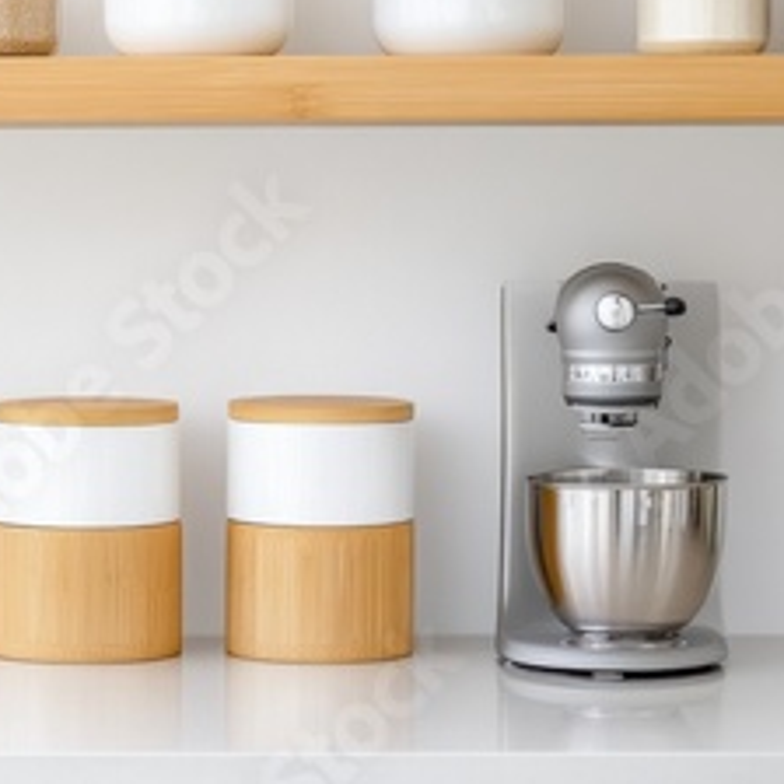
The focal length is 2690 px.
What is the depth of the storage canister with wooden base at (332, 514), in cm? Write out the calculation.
Edge pixels: (320, 395), (320, 664)
Physical size ≈ 21.7 cm
Size in the image = 664 - 395 = 269 px
Depth = focal length * physical size / size in the image = 2690 * 21.7 / 269 = 217.0 cm
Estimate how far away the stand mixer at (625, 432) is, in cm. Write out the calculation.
Edge pixels: (604, 264), (612, 678)
Physical size ≈ 32.5 cm
Size in the image = sqrt((612 - 604)^2 + (678 - 264)^2) = 414 px
Depth = focal length * physical size / size in the image = 2690 * 32.5 / 414 = 211.2 cm
